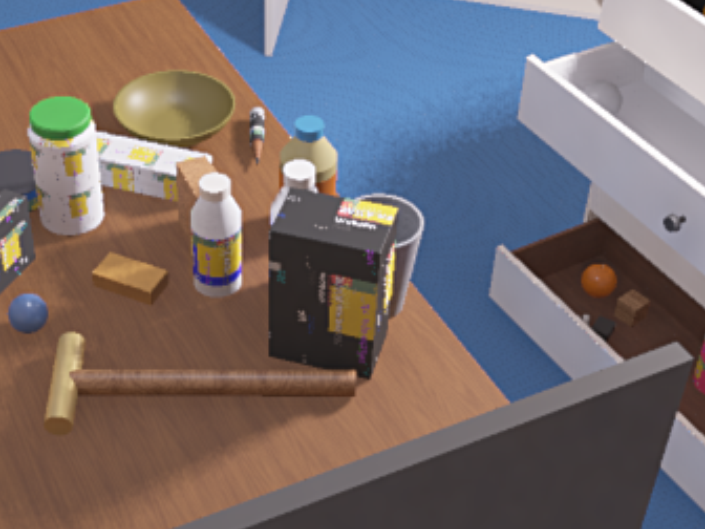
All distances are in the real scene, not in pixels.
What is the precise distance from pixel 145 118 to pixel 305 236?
1.566 feet

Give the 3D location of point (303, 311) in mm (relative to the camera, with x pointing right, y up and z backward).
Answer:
(-47, -45, -1238)

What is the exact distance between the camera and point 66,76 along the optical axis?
1652mm

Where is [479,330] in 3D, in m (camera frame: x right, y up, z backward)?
(0.232, -0.121, -2.406)

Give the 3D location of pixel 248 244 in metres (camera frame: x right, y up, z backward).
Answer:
(-0.113, 0.022, -1.419)

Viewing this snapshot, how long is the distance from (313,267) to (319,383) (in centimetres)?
11.6

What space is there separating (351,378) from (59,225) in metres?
0.39

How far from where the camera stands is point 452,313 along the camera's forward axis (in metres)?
2.44

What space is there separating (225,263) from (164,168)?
18.2 cm

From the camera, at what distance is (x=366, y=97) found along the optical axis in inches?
116.69

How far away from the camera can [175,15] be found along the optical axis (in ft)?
5.82

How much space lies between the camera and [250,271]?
1.39 m

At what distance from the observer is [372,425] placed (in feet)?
4.04

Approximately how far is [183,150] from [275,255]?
0.33 meters

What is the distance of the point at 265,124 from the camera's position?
159.0cm

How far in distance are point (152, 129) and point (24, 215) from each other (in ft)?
0.90

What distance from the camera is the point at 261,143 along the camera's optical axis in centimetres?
153.8

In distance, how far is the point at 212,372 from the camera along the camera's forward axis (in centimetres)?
123.6
